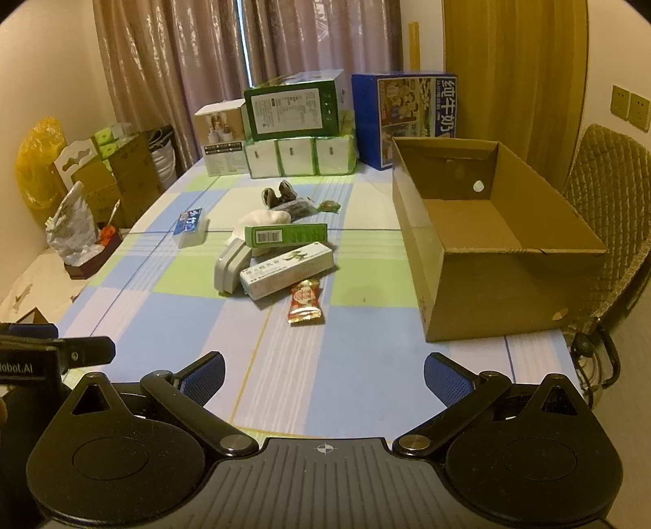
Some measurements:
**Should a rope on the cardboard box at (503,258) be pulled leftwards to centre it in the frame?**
yes

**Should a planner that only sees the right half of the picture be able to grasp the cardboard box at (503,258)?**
yes

